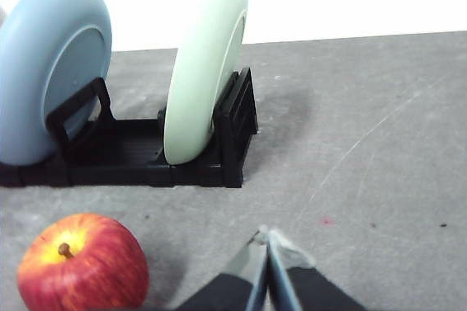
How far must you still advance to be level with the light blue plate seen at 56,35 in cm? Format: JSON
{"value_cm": 21.9}
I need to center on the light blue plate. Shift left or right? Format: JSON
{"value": "left"}
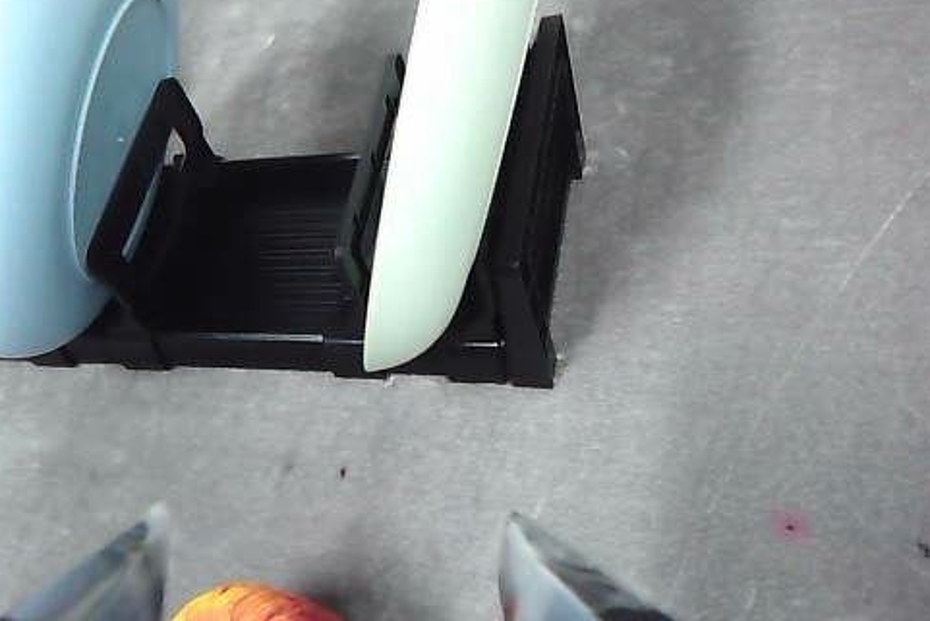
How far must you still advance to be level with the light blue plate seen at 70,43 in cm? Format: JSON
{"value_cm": 18.7}
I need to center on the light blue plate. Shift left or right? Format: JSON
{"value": "left"}
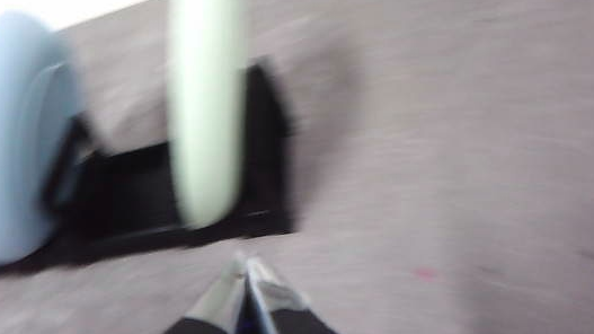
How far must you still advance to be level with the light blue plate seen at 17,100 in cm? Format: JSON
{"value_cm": 20.8}
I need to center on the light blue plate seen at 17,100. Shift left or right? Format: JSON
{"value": "left"}
